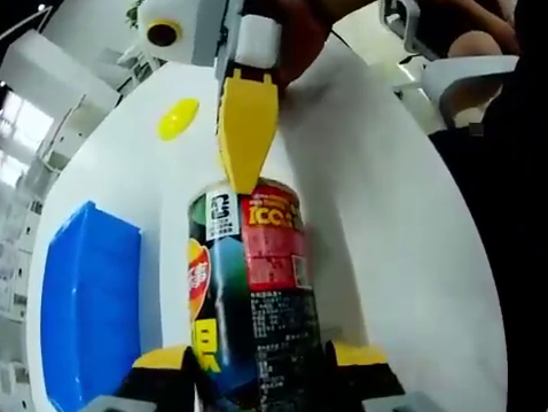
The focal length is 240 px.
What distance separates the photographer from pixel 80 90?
2598 mm

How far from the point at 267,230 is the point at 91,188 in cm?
47.3

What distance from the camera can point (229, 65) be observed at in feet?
0.341

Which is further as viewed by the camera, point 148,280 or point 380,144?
point 148,280

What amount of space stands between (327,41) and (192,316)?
31.5 cm

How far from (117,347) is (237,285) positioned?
16.8 centimetres

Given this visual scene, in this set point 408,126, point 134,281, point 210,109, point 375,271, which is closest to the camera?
point 375,271

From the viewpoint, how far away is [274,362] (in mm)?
78

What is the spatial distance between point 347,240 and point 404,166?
66 mm

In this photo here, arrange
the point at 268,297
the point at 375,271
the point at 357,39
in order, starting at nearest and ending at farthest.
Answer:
the point at 268,297 < the point at 375,271 < the point at 357,39

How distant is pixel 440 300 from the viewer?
0.107 meters

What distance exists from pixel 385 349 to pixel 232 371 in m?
0.090

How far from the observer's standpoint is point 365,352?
0.082m

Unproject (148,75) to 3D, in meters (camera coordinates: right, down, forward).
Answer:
(-1.152, -1.277, 1.822)

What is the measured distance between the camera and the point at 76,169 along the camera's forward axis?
54.1 centimetres

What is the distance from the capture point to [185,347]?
3.47 inches

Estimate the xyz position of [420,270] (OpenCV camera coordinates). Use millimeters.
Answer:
(87, 35, 120)

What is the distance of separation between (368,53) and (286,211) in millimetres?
1716

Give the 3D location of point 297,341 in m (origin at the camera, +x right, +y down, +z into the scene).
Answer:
(0.010, 0.054, 0.086)

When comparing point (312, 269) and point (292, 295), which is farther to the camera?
point (312, 269)

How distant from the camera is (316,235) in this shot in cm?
15.8

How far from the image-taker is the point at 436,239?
0.402 feet

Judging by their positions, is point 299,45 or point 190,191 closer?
point 299,45
